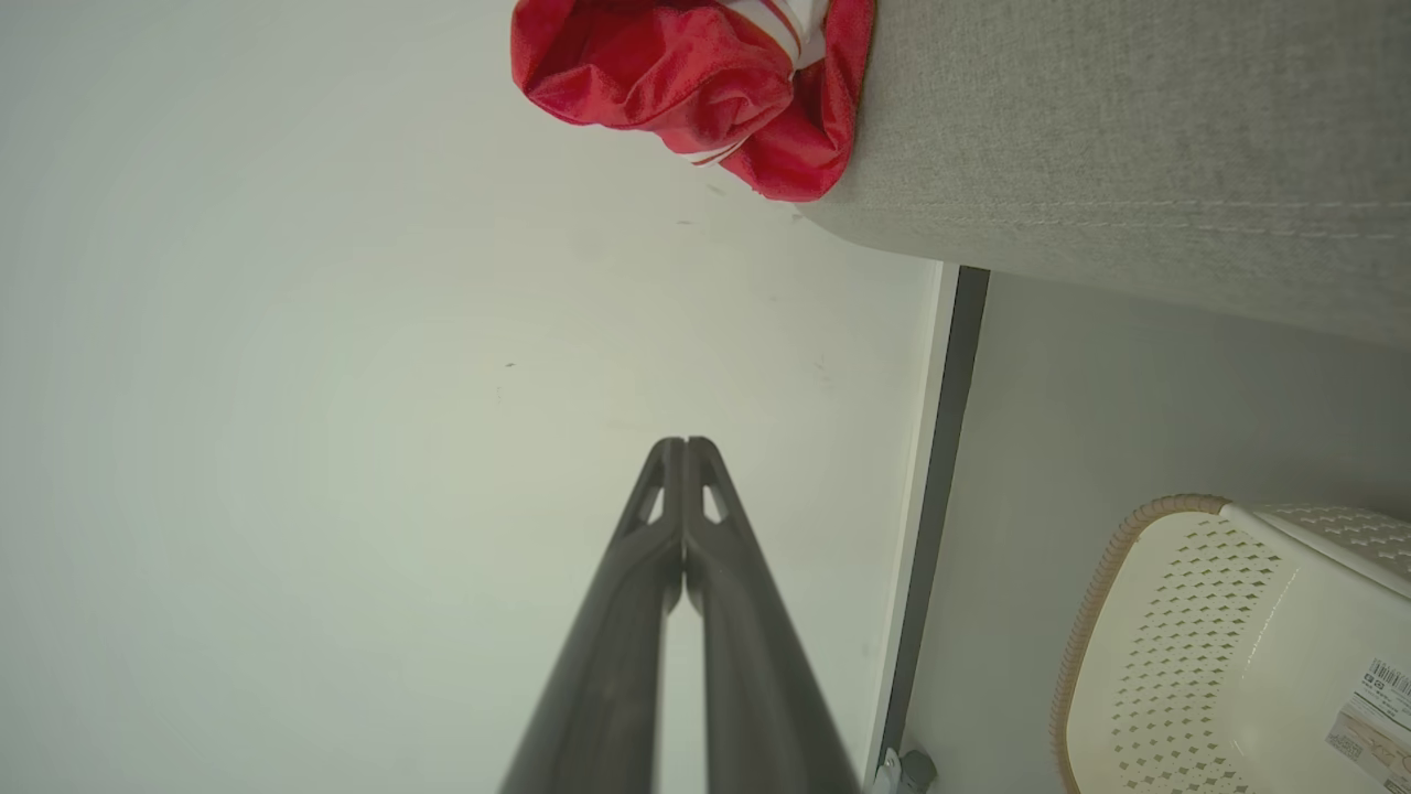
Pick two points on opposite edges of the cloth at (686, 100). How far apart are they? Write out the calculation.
Physical size ≈ 14.6 cm
Endpoints: (531, 100), (858, 100)
Size in pixels = 858 − 531 = 327 px
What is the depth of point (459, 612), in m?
0.77
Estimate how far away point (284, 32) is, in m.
0.47
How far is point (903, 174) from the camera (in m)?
0.25
